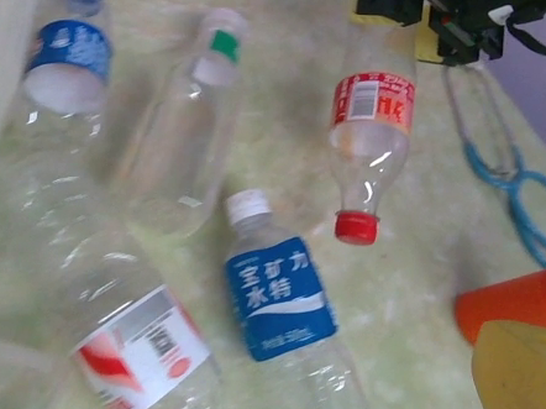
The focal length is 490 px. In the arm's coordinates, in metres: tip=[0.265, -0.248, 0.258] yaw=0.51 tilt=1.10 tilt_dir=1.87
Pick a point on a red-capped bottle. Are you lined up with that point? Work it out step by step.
Red-capped bottle: at (369, 127)
Going straight down, the gripper lands at: (75, 407)
Gap right in the image ~ 0.170 m
Gap up in the image ~ 0.189 m
Image right, in the arm's axes = (cos(yaw), sin(yaw)) = (cos(0.51), sin(0.51)) = (0.873, 0.488)
Image up, in the arm's axes = (-sin(yaw), cos(yaw)) = (-0.488, 0.873)
Move = gap right * image right + gap up * image up = 0.170 * (0.873, 0.488) + 0.189 * (-0.488, 0.873) = (0.056, 0.248) m
Goal = tip + move = (0.265, -0.248) + (0.056, 0.248) = (0.321, 0.000) m
Length of the move = sqrt(0.056**2 + 0.248**2) = 0.254 m
Lined up (within 0.02 m)? 0.254 >= 0.02, so no
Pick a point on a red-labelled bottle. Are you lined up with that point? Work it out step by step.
Red-labelled bottle: at (127, 342)
Going straight down, the gripper lands at: (75, 407)
Gap right in the image ~ 0.015 m
Gap up in the image ~ 0.027 m
Image right, in the arm's axes = (cos(yaw), sin(yaw)) = (cos(0.51), sin(0.51)) = (0.873, 0.488)
Image up, in the arm's axes = (-sin(yaw), cos(yaw)) = (-0.488, 0.873)
Move = gap right * image right + gap up * image up = 0.015 * (0.873, 0.488) + 0.027 * (-0.488, 0.873) = (0.000, 0.031) m
Goal = tip + move = (0.265, -0.248) + (0.000, 0.031) = (0.265, -0.217) m
Length of the move = sqrt(0.000**2 + 0.031**2) = 0.031 m
Lined up (within 0.02 m)? 0.031 >= 0.02, so no
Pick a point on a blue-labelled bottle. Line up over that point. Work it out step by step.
Blue-labelled bottle: at (278, 293)
Going straight down, the gripper lands at: (75, 407)
Gap right in the image ~ 0.107 m
Gap up in the image ~ 0.066 m
Image right, in the arm's axes = (cos(yaw), sin(yaw)) = (cos(0.51), sin(0.51)) = (0.873, 0.488)
Image up, in the arm's axes = (-sin(yaw), cos(yaw)) = (-0.488, 0.873)
Move = gap right * image right + gap up * image up = 0.107 * (0.873, 0.488) + 0.066 * (-0.488, 0.873) = (0.061, 0.110) m
Goal = tip + move = (0.265, -0.248) + (0.061, 0.110) = (0.326, -0.138) m
Length of the move = sqrt(0.061**2 + 0.110**2) = 0.126 m
Lined up before moving (within 0.02 m)? 0.126 >= 0.02, so no
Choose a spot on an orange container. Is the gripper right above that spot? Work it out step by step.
Orange container: at (535, 299)
Going straight down, the gripper lands at: (75, 407)
Gap right in the image ~ 0.317 m
Gap up in the image ~ 0.082 m
Image right, in the arm's axes = (cos(yaw), sin(yaw)) = (cos(0.51), sin(0.51)) = (0.873, 0.488)
Image up, in the arm's axes = (-sin(yaw), cos(yaw)) = (-0.488, 0.873)
Move = gap right * image right + gap up * image up = 0.317 * (0.873, 0.488) + 0.082 * (-0.488, 0.873) = (0.237, 0.226) m
Goal = tip + move = (0.265, -0.248) + (0.237, 0.226) = (0.502, -0.022) m
Length of the move = sqrt(0.237**2 + 0.226**2) = 0.327 m
Lined up (within 0.02 m)? 0.327 >= 0.02, so no
